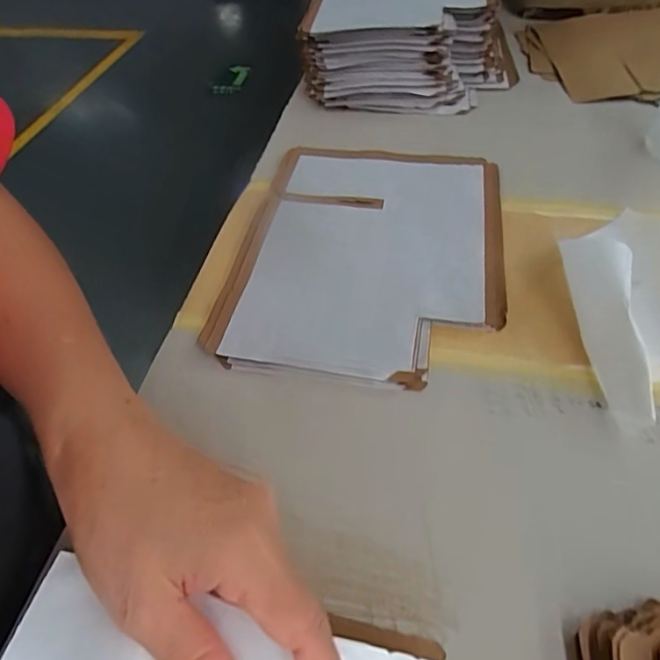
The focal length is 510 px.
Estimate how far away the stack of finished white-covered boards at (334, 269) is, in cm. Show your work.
Endpoints: (206, 321), (506, 321)
Physical size ≈ 24.7 cm
Apparent size = 506 - 206 = 300 px
Distance from the camera = focal length × physical size / apparent size = 510 × 24.7 / 300 = 42.0 cm
